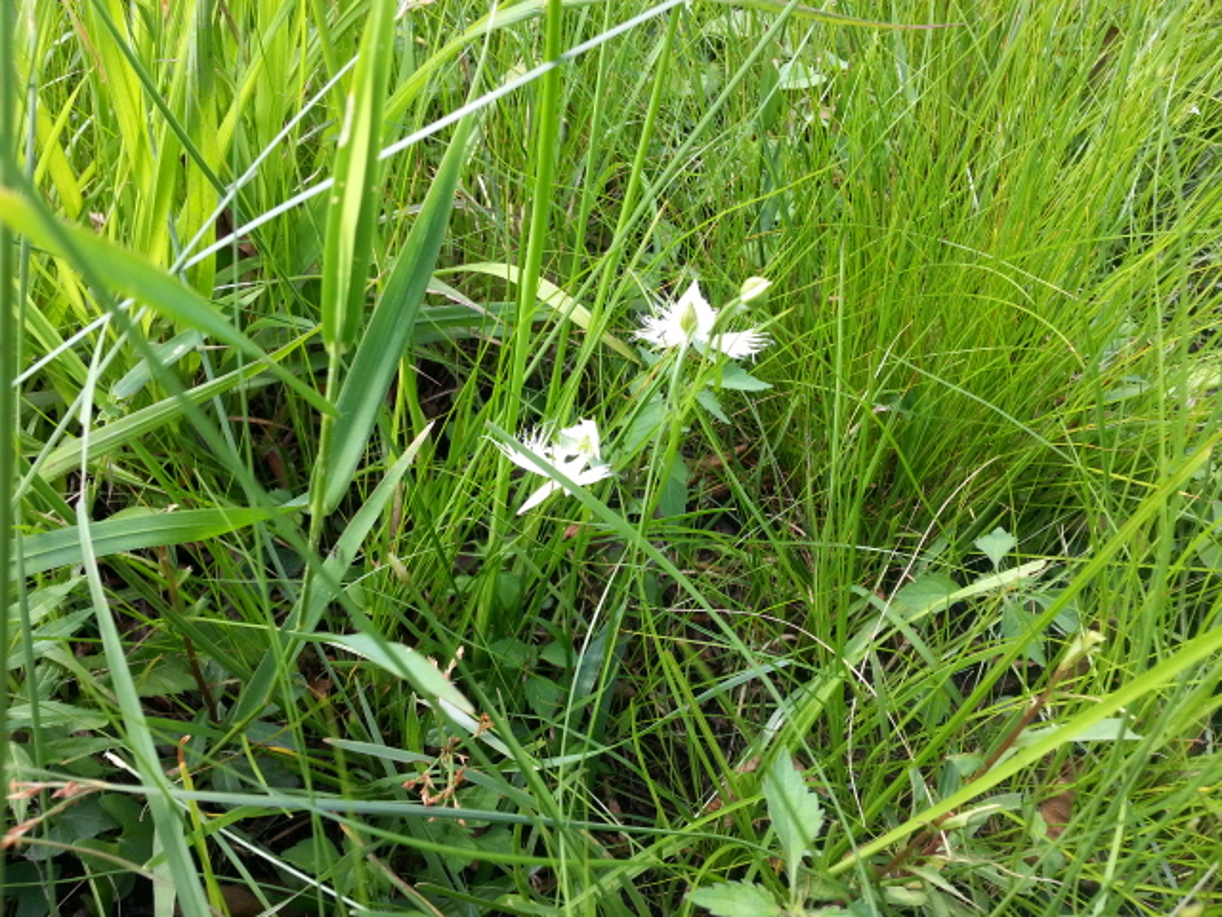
Question: How much distance lies between the serrated green leaf seen at (791, 812) and the green leaf seen at (392, 327), point to point? Answer in a sentence.
Answer: The vector from the serrated green leaf seen at (791, 812) to the green leaf seen at (392, 327) has a length of 18.6 centimeters.

Question: Let's figure out how wide the serrated green leaf seen at (791, 812) is. Answer in a sentence.
Answer: The width across the serrated green leaf seen at (791, 812) works out to 1.7 centimeters.

Question: Let me know whether the green leaf seen at (392, 327) exceeds 3 centimeters in width.
Answer: no

Question: Tell me how far into the scene the serrated green leaf seen at (791, 812) sits, measured from the camera. Answer in a sentence.
Answer: From the lens, the serrated green leaf seen at (791, 812) is about 44.2 centimeters away.

